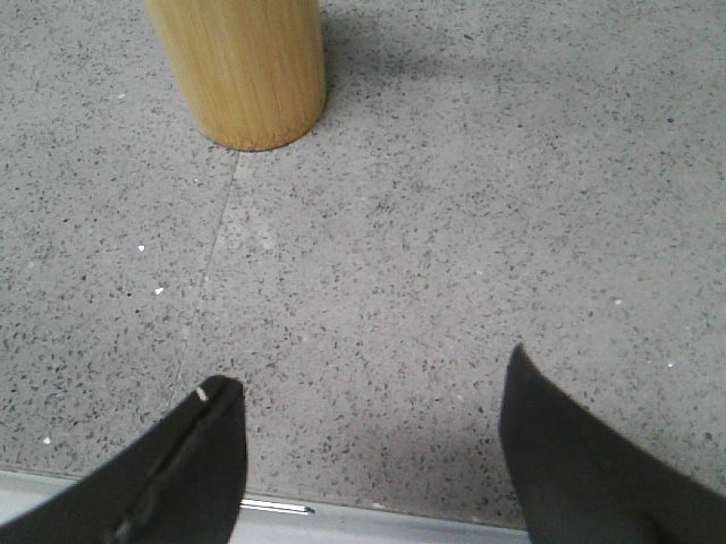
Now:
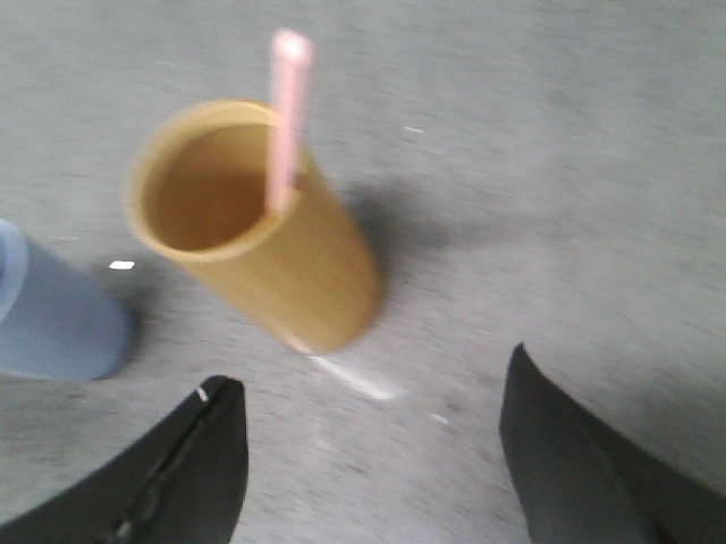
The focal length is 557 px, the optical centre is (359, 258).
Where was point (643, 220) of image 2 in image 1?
[586, 78]
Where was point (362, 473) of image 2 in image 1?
[282, 260]
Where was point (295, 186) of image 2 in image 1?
out of view
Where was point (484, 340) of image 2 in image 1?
[425, 158]
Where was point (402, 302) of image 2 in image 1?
[345, 115]
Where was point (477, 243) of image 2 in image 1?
[428, 75]
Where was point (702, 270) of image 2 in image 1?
[632, 123]
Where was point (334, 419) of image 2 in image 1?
[258, 211]
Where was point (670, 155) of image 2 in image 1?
[615, 31]
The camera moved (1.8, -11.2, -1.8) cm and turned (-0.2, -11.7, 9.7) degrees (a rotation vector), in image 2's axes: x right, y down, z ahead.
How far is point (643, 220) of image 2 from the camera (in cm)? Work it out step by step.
In image 1: (586, 78)
Lens distortion: small
Corrected for the turn = (586, 78) rotated by (0.2, 11.7, -9.7) degrees = (693, 6)
Disparity in y = 6 - 220 = -214 px
Pixels from centre = 6 - 258 = -252 px
Depth = (focal length * move down - pixels from centre * move ahead) / disparity = (557 * (-11.2) - (-252) * (-1.8)) / (-214) = (-6238.4 - 453.6) / (-214) = -6692 / (-214) = 31.3 cm
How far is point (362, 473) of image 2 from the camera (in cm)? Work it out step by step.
In image 1: (282, 260)
Lens distortion: small
Corrected for the turn = (282, 260) rotated by (0.2, 11.7, -9.7) degrees = (397, 261)
Disparity in y = 261 - 473 = -212 px
Pixels from centre = 261 - 258 = 3 px
Depth = (focal length * move down - pixels from centre * move ahead) / disparity = (557 * (-11.2) - 3 * (-1.8)) / (-212) = (-6238.4 - (-5.4)) / (-212) = -6233 / (-212) = 29.4 cm
